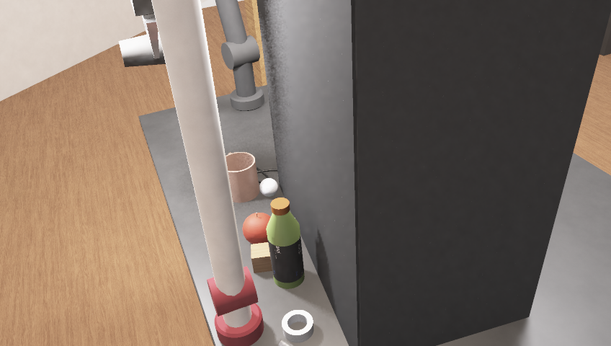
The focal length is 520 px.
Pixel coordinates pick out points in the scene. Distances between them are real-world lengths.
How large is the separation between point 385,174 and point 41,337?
187.2cm

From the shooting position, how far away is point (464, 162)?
0.60 m

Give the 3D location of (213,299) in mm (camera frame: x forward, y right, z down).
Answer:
(755, -133, 183)

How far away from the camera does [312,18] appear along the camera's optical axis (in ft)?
1.96

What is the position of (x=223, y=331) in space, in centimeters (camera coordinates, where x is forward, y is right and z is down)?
(80.1, -12.6, 24.4)

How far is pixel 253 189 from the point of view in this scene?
1117 mm

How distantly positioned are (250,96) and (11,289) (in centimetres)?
148.3

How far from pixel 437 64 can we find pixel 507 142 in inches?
5.99

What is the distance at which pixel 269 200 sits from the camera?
1.12 m

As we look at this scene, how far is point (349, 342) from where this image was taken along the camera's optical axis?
798 mm

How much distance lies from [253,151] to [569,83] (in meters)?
0.82

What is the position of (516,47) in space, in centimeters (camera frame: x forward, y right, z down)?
(53.7, 21.8, -12.9)

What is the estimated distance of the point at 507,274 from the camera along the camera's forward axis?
2.453 ft

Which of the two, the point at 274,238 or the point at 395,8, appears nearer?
the point at 395,8

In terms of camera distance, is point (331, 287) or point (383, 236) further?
point (331, 287)

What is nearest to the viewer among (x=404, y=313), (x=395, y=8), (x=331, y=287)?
(x=395, y=8)

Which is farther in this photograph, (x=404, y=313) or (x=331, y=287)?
(x=331, y=287)

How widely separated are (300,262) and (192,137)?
39.1 centimetres

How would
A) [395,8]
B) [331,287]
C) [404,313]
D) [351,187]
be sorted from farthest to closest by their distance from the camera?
1. [331,287]
2. [404,313]
3. [351,187]
4. [395,8]

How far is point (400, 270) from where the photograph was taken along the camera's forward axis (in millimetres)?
676

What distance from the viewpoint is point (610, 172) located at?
255.7 centimetres

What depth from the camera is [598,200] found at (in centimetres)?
104.4

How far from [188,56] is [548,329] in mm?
674
